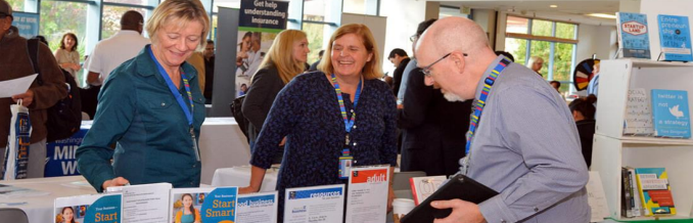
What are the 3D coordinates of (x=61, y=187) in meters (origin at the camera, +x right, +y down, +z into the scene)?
(-1.07, 0.29, 2.78)

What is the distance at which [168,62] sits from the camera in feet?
7.45

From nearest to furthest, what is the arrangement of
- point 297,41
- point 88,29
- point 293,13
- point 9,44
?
point 9,44 < point 297,41 < point 88,29 < point 293,13

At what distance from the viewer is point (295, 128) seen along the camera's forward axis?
9.45ft

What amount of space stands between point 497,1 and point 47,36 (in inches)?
368

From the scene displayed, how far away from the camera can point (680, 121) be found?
144 inches

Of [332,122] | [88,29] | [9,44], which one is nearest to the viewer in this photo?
[332,122]

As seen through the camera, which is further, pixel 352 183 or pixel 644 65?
pixel 644 65

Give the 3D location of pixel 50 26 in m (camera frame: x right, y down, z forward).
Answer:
(-4.63, -1.33, 11.59)

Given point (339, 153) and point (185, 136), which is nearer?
point (185, 136)

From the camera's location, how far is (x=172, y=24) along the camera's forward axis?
2.22 meters

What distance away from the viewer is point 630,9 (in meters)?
12.4

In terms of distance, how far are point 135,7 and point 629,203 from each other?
1041 cm

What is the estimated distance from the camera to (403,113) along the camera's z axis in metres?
4.07

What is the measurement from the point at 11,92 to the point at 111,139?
4.48 ft

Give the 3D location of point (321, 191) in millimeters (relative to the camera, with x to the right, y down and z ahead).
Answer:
(-74, 237, 2193)

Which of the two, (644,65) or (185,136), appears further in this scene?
(644,65)

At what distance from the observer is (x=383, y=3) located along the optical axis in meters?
17.0

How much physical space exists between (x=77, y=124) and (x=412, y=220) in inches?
95.3

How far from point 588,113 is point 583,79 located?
579 cm

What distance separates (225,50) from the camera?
8.50 m

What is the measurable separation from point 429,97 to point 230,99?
4688 millimetres

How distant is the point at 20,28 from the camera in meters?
7.64
